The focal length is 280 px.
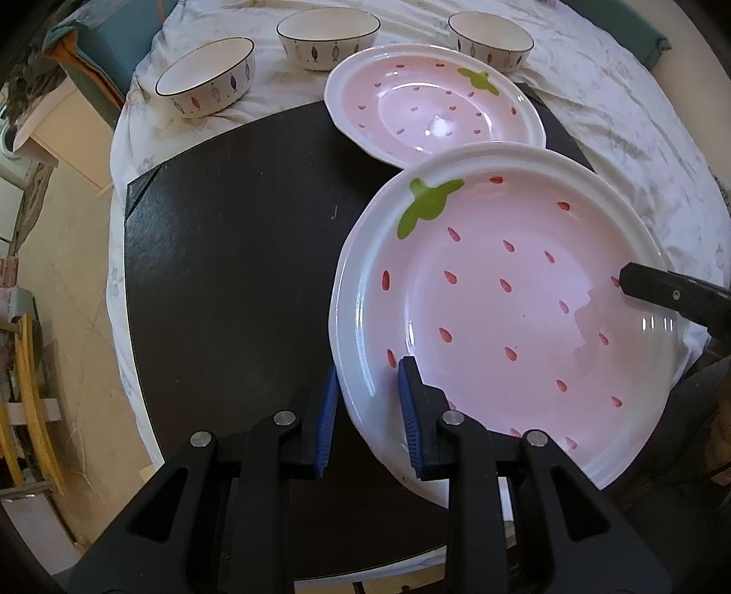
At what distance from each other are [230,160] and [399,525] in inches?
12.55

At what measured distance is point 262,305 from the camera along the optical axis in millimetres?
179

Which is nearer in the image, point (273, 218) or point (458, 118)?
point (273, 218)

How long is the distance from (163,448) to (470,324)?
23.8cm

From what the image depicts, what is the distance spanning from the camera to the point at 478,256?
5.67 inches

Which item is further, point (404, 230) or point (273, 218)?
point (273, 218)

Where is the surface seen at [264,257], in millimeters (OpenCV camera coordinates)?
(-72, -25, 186)

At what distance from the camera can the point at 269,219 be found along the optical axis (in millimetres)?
192

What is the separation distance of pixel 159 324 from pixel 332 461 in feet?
0.53

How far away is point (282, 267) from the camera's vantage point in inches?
7.28

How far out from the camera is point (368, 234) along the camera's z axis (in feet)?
0.42

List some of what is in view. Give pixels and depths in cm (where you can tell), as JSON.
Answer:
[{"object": "top plate", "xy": [502, 311], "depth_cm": 13.8}, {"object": "white cloth", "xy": [640, 151]}, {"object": "black mat", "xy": [228, 273], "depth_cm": 18.3}]

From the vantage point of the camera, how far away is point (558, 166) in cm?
12.7

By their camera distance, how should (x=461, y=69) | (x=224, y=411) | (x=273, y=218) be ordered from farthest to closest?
1. (x=461, y=69)
2. (x=273, y=218)
3. (x=224, y=411)

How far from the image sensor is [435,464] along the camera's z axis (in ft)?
0.20

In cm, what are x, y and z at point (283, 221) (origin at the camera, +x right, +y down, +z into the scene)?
(-6.1, -5.2, 19.2)

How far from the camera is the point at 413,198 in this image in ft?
0.44

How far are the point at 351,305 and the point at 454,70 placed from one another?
279mm
